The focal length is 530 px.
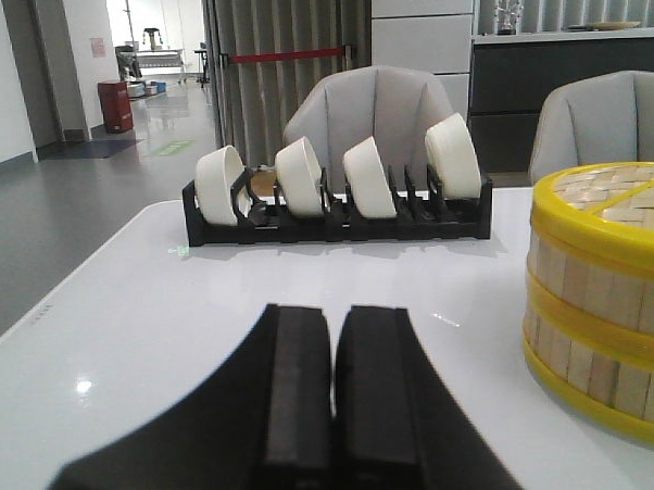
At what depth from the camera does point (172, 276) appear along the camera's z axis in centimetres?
64.0

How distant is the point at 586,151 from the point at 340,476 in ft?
3.58

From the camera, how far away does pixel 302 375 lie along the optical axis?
0.09m

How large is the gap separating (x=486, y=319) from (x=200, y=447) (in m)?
0.48

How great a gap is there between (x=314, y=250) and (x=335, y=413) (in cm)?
60.8

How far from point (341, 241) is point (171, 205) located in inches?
13.48

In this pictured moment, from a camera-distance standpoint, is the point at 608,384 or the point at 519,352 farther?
the point at 519,352

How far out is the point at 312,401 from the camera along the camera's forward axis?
0.09 meters

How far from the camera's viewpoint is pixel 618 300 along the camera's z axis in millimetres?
340

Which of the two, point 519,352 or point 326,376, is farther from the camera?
point 519,352

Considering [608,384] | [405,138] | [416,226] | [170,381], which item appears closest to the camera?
[608,384]

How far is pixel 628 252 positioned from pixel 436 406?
291 mm

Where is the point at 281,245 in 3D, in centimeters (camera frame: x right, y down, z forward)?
(-6.0, 0.0, 71.4)

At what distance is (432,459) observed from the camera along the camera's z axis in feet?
0.25

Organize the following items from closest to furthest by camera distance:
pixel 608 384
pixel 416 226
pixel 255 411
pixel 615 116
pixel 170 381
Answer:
pixel 255 411, pixel 608 384, pixel 170 381, pixel 416 226, pixel 615 116

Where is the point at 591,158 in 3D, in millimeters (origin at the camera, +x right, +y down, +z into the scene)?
(511, -168, 1025)

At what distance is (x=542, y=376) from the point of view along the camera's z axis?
1.359ft

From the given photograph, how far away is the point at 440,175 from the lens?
694 mm

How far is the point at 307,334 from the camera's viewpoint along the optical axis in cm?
10.3

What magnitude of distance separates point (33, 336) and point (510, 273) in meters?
0.50

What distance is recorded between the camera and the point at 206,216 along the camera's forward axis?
2.343 ft

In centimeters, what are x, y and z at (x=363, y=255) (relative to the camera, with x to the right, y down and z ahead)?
(4.6, 1.4, 66.8)

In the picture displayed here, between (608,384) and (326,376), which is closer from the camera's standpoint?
(326,376)
